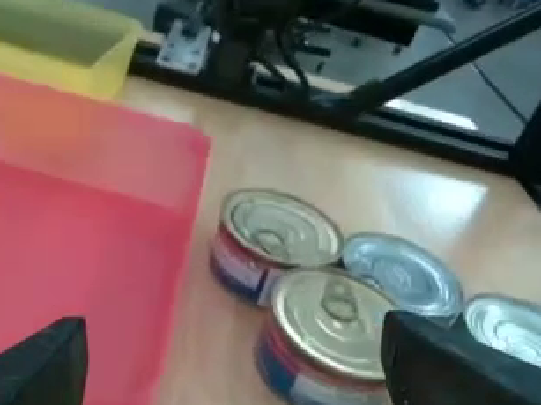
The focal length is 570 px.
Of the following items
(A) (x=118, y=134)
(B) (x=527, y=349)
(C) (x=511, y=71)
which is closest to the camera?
(B) (x=527, y=349)

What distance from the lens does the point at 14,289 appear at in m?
0.315

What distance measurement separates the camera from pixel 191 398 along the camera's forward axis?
0.962ft

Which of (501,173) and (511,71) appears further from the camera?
(511,71)

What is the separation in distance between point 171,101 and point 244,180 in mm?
157

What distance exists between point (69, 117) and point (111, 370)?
0.651 feet

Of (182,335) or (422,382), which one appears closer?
(422,382)

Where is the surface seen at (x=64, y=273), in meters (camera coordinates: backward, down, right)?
(-0.340, 0.044, -0.129)

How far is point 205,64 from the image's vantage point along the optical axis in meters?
0.662

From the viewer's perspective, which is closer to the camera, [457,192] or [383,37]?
[457,192]

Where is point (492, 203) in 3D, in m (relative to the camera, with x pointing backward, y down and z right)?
(-0.630, 0.002, 0.224)

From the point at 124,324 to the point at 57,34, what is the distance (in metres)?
0.413

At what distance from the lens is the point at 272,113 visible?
66.4 centimetres

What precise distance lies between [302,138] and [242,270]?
29.4cm

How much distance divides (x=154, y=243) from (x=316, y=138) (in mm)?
294

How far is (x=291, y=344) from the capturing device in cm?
29.7

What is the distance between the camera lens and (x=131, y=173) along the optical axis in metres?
0.426

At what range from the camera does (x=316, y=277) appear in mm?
344

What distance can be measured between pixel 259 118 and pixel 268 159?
3.79 inches

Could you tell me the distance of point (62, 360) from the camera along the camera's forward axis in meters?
0.085

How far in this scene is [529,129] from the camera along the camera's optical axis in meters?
0.689

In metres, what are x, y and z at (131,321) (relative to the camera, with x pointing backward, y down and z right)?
(-0.324, 0.070, -0.082)

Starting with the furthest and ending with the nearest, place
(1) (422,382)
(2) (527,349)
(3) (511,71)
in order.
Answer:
(3) (511,71) → (2) (527,349) → (1) (422,382)
